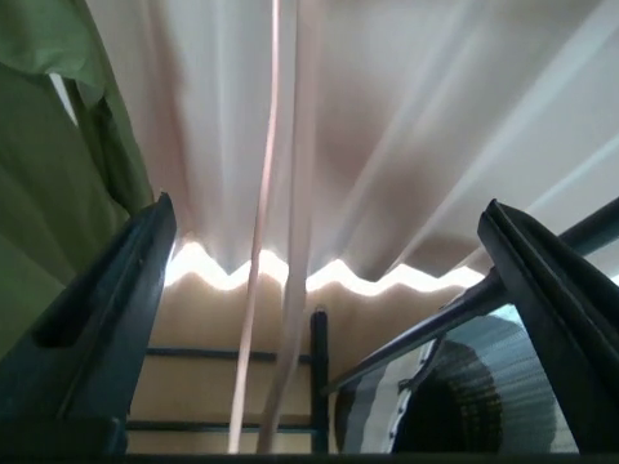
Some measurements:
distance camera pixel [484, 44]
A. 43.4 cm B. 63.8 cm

A.

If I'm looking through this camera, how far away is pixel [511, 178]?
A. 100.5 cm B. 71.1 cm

B.

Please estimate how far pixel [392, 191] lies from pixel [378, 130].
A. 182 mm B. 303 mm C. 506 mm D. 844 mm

A.

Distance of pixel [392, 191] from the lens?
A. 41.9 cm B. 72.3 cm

B.

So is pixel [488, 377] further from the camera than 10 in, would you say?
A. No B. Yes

B.

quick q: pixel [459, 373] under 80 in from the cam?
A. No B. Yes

B.

